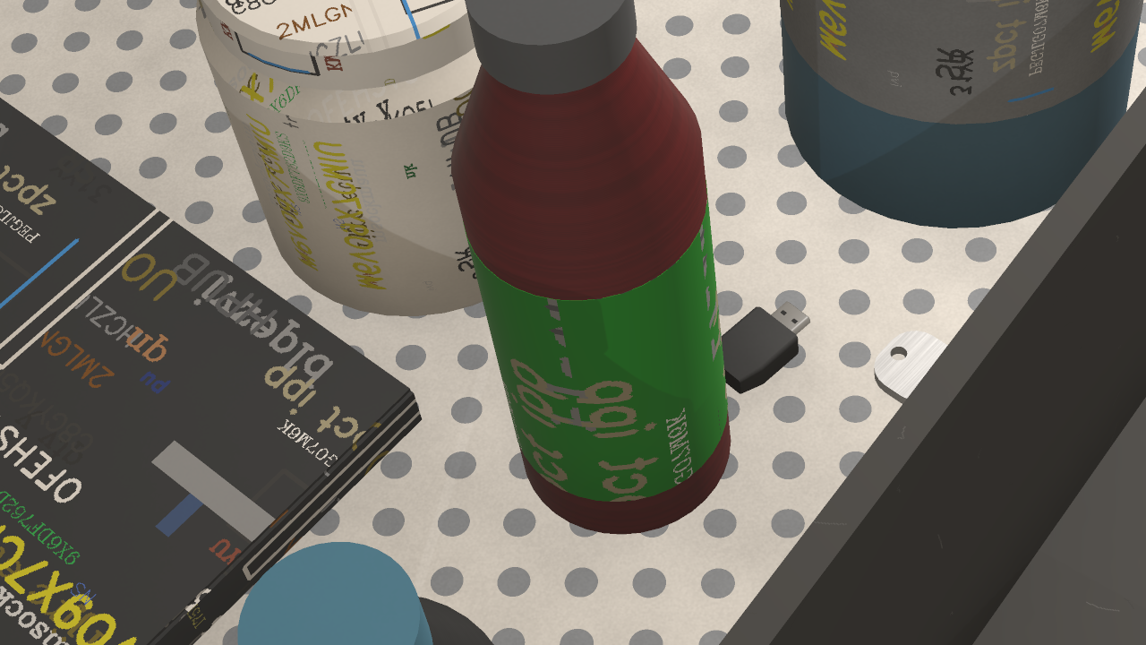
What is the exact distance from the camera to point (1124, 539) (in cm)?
47.1

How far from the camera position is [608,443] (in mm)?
457

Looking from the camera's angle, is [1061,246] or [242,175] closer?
[1061,246]

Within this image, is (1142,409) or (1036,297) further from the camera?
(1142,409)

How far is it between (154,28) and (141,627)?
0.652 feet

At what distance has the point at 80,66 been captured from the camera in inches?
23.45

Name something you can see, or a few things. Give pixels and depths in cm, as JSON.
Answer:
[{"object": "bottle", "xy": [594, 262], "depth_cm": 40.5}]

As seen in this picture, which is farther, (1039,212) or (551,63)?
(1039,212)

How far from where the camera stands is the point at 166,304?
0.527 m

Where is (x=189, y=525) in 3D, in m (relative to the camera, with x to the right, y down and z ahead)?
(-0.088, 0.047, 0.489)

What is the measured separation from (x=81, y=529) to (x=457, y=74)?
0.138 m

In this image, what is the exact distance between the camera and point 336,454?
0.495 m

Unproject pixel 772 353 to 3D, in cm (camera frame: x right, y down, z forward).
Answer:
(4.7, 0.7, 50.4)

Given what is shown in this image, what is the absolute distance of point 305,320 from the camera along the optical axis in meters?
0.519

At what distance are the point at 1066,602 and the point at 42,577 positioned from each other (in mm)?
230

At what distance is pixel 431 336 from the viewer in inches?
20.79

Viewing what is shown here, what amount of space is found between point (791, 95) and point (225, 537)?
179 millimetres

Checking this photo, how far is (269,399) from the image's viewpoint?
50.7 cm
